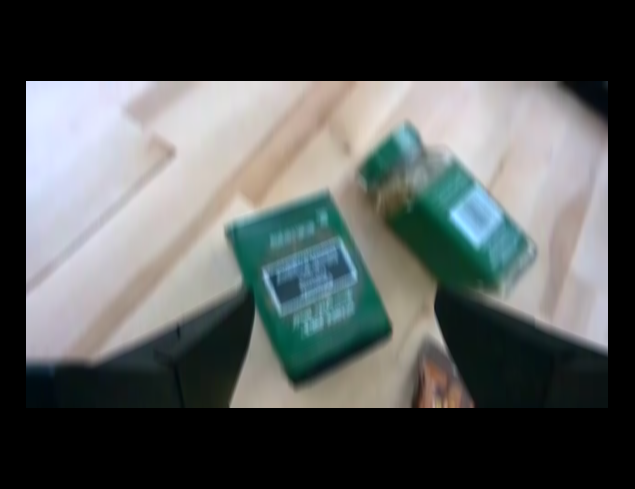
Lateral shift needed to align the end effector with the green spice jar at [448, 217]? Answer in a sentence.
My estimate is 5.8 cm to the right.
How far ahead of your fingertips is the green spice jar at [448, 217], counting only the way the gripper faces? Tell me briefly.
Close to 5.5 cm.
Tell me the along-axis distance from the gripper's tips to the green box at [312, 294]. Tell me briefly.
2.8 cm forward.
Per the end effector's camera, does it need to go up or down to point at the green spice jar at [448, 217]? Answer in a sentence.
It has to go up to point at the green spice jar at [448, 217].
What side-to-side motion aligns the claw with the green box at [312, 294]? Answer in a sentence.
My estimate is 1.3 cm to the left.
